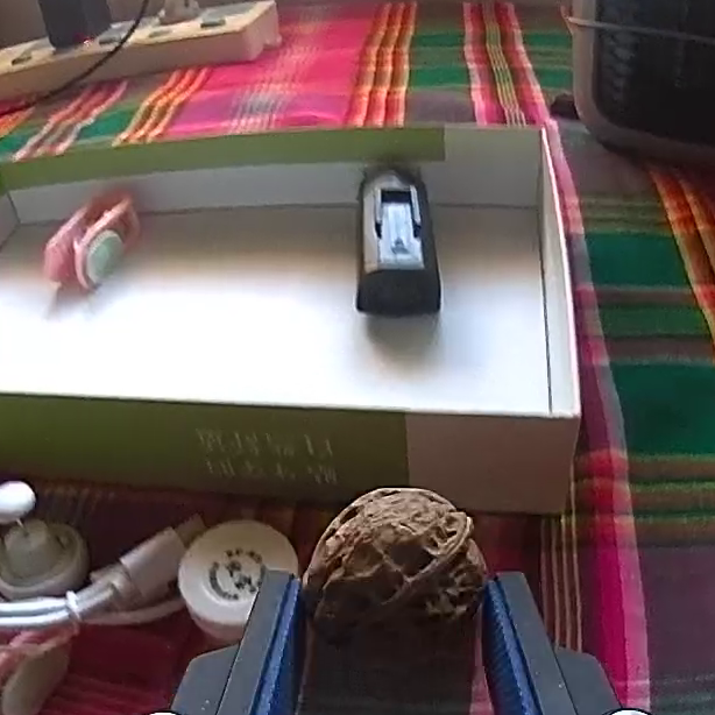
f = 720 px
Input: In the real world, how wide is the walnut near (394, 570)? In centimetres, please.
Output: about 2.8 cm
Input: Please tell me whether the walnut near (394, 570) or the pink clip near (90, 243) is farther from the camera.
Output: the pink clip
